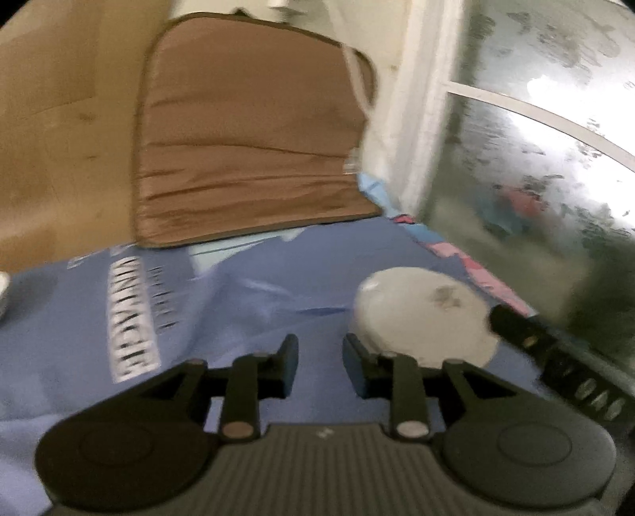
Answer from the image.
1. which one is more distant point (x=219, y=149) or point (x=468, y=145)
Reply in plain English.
Farther: point (x=468, y=145)
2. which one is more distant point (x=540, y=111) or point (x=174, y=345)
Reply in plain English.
Farther: point (x=540, y=111)
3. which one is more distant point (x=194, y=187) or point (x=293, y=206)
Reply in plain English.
Farther: point (x=293, y=206)
